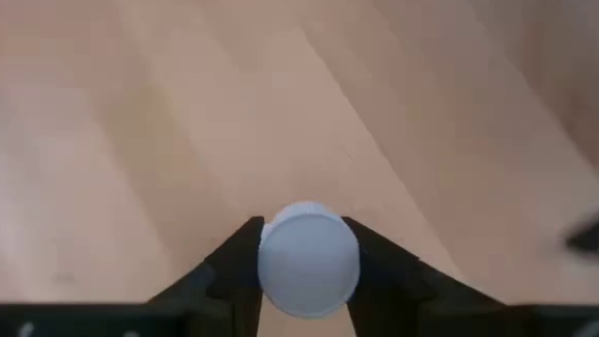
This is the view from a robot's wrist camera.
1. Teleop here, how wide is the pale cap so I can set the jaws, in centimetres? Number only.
2.5
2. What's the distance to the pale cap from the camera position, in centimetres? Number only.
8.0
